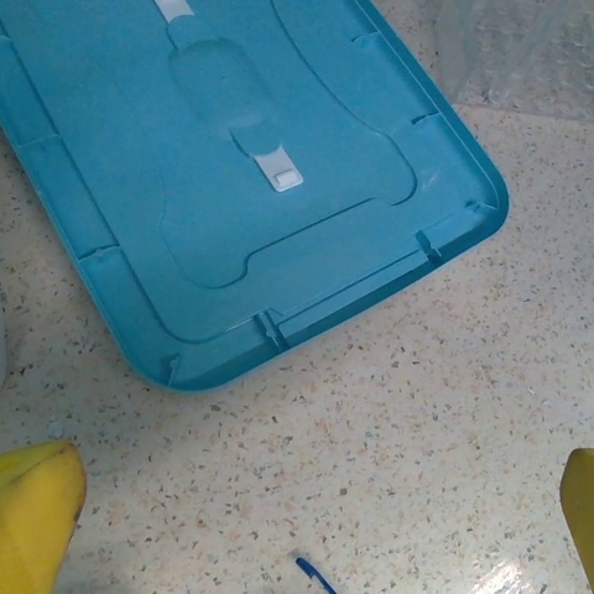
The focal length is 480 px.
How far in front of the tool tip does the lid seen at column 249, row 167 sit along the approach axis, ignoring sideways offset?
I'd say 21.6 cm.
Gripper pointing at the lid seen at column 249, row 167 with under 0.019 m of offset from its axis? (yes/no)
no
